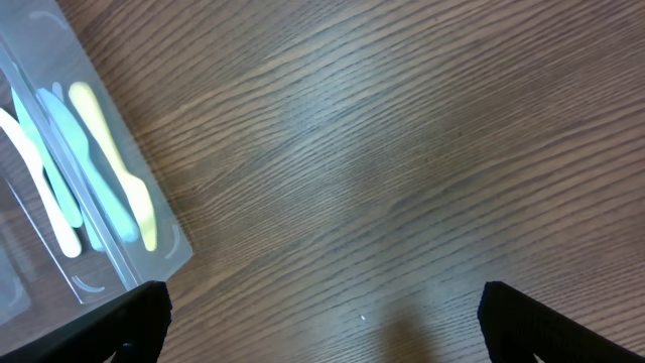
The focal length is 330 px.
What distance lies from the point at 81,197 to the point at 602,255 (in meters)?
0.484

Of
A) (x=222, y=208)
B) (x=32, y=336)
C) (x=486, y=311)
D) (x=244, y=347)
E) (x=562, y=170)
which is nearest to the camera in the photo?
(x=486, y=311)

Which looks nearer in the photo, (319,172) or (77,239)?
(319,172)

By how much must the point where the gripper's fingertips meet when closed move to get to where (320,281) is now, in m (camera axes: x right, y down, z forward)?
(0.002, 0.063, 0.220)

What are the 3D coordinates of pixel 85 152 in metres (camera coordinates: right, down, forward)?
(-0.234, -0.027, 0.324)

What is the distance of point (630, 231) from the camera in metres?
0.263

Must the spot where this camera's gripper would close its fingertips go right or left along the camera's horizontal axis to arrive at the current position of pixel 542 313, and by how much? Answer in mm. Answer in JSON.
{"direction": "right", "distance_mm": 49}

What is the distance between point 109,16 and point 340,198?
0.904ft

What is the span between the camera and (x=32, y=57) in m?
0.324

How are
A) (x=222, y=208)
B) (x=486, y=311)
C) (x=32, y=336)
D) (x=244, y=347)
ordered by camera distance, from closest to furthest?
(x=486, y=311) → (x=222, y=208) → (x=244, y=347) → (x=32, y=336)

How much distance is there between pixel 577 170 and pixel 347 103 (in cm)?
19.5

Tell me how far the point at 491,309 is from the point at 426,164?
0.203 meters

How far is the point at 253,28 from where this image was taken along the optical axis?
11.23 inches

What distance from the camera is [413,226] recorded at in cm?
29.1

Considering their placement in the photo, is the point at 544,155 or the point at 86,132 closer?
the point at 544,155

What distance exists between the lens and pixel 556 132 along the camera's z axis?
0.260 meters

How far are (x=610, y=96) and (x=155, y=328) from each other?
1.085 ft

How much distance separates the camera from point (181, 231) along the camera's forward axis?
0.330 meters

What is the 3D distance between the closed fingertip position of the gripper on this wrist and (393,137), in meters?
0.210

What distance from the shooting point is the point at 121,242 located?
332 mm

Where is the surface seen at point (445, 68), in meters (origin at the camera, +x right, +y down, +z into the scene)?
(0.103, -0.091, 0.265)

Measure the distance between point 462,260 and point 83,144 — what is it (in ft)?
1.243

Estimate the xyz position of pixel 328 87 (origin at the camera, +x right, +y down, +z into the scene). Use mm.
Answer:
(7, -80, 283)

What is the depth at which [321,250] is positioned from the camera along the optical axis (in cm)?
30.9

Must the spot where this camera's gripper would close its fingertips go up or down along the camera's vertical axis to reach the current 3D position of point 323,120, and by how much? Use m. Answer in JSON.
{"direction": "up", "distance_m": 0.087}

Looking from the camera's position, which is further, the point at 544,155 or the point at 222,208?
the point at 222,208

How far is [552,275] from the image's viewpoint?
0.278 metres
